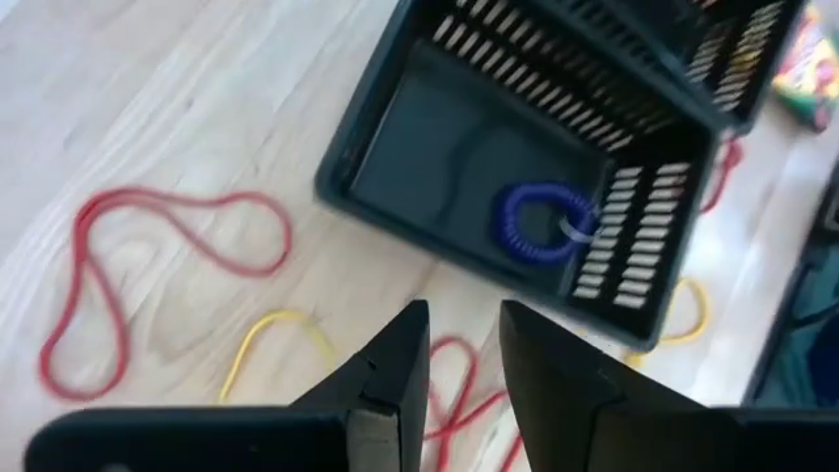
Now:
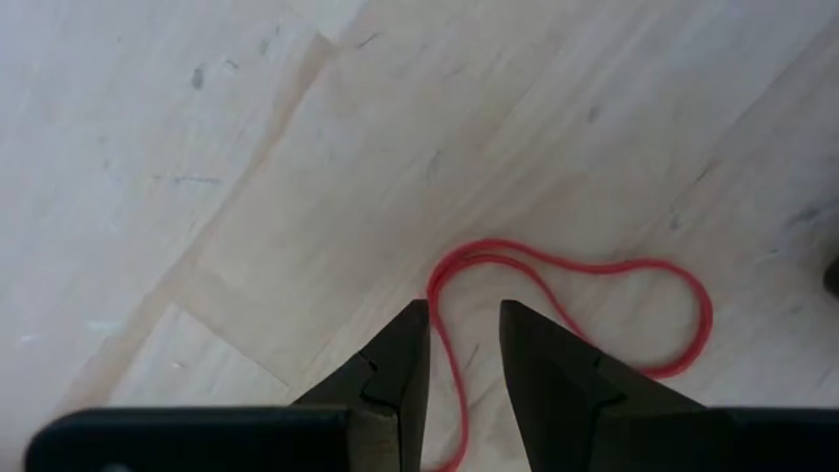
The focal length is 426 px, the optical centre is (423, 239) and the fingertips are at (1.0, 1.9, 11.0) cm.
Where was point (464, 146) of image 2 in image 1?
[93, 123]
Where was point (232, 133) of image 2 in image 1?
out of view
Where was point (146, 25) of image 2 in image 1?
out of view
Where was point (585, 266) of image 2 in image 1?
[202, 202]
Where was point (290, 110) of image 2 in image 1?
out of view
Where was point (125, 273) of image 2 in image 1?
out of view
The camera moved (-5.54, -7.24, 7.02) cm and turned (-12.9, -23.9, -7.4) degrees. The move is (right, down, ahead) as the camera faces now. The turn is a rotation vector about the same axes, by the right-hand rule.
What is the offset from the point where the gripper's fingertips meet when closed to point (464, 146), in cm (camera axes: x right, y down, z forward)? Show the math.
Match in image 1: (93, 123)
Lens distortion: small
With the camera's turn undone = (93, 123) rotated by (12.9, 23.9, 7.4) degrees = (322, 17)
Parallax in x = 322 − 464 = -142 px
Pixels from centre = 322 − 423 = -101 px
Depth = (focal length × move right − pixels from centre × move ahead) / parallax = (426 × (-5.54) − (-101) × 7.02) / (-142) = (-2360.04 − (-709.02)) / (-142) = -1651.02 / (-142) = 11.6 cm
Right of the camera = (x − centre x) × depth / focal length = (464 − 423) × 11.6 / 426 = 1.1 cm
Down from the camera = (y − centre y) × depth / focal length = (146 − 239) × 11.6 / 426 = -2.5 cm
Offset = (right, down, depth) − fingertips = (1.1, -2.5, 11.6) − (1.0, 1.9, 11.0) = (0.1, -4.4, 0.6) cm
Between the fingers? no
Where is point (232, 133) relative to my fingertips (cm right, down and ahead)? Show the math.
Match in image 1: out of view, so can't triangulate
Depth ≈ 12.3 cm
Right of the camera = (x − centre x) × depth / focal length = (232 − 423) × 12.3 / 426 = -5.5 cm
Down from the camera = (y − centre y) × depth / focal length = (133 − 239) × 12.3 / 426 = -3.1 cm
Offset = (right, down, depth) − fingertips = (-5.5, -3.1, 12.3) − (1.0, 1.9, 11.0) = (-6.5, -5.0, 1.3) cm
Between the fingers? no
